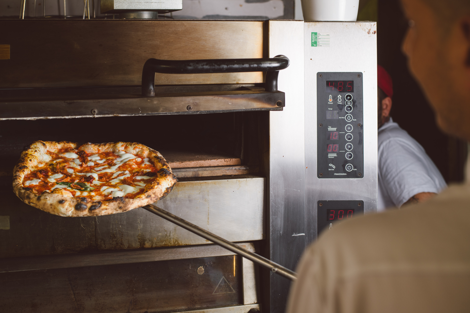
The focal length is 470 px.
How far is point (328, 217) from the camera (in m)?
1.056
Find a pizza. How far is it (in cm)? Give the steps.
Location: (90, 177)
Opposite edges: (13, 177), (175, 177)
Size in pixels = 175 − 13 = 162 px
True size ≈ 33.8 cm
Distance = focal length × true size / size in pixels = 470 × 33.8 / 162 = 98.1 cm
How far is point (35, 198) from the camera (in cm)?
86.1
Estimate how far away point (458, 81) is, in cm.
46.3
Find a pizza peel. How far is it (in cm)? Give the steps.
Location: (223, 242)
Opposite edges: (145, 205), (296, 278)
Size in pixels = √((296 − 145)² + (278 − 205)²) = 168 px
True size ≈ 31.9 cm
Distance = focal length × true size / size in pixels = 470 × 31.9 / 168 = 89.2 cm
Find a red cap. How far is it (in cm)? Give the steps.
Location: (384, 81)
Opposite edges: (378, 65), (391, 97)
Size in pixels = √((391 − 378)² + (97 − 65)²) = 35 px
True size ≈ 12.8 cm
Distance = focal length × true size / size in pixels = 470 × 12.8 / 35 = 171.9 cm
